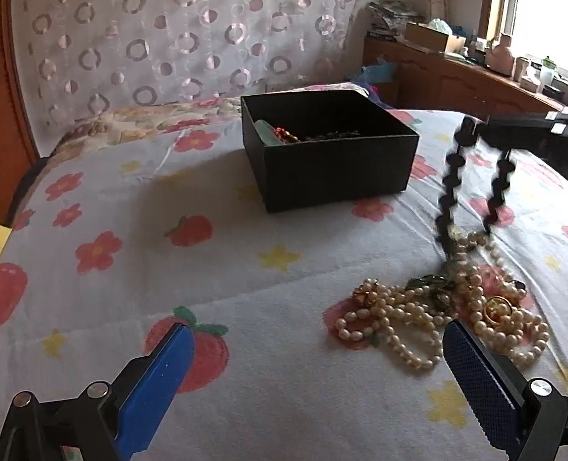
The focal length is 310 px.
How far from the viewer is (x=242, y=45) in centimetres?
176.0

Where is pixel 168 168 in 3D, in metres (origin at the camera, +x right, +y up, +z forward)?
(-0.120, 0.064, 0.300)

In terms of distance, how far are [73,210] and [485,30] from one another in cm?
220.0

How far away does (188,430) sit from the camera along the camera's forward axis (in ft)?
0.390

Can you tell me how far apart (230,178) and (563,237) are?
32.9 cm

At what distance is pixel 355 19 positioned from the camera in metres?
1.810

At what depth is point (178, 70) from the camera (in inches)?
68.24

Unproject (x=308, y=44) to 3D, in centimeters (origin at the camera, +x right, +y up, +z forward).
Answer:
(13.8, 127.7, 185.3)

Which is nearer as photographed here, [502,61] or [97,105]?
[502,61]

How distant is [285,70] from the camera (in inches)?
76.70

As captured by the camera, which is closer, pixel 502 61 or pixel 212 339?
pixel 212 339

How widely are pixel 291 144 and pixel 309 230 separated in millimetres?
62

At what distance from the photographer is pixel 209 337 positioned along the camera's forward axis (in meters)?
0.158

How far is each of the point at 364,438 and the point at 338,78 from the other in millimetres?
2335

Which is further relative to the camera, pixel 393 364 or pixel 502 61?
pixel 502 61

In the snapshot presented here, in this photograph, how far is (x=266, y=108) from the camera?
0.979ft

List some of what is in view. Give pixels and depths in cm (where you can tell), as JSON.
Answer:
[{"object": "flowered bedspread", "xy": [270, 398], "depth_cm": 13.3}, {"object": "open black box", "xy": [330, 151], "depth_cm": 21.3}, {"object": "pearl necklaces", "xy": [441, 322]}]

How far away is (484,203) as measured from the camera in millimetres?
249
